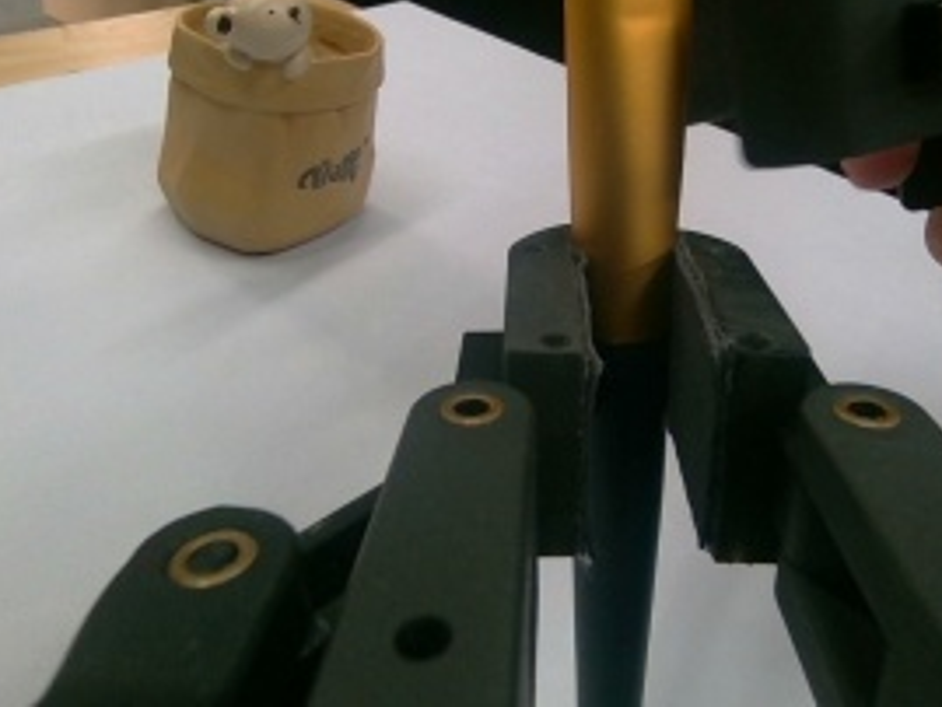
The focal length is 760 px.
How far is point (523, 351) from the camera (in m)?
0.073
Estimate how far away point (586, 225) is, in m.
0.090
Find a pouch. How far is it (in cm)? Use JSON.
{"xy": [267, 131], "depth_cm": 27.0}
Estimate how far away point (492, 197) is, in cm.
37.4
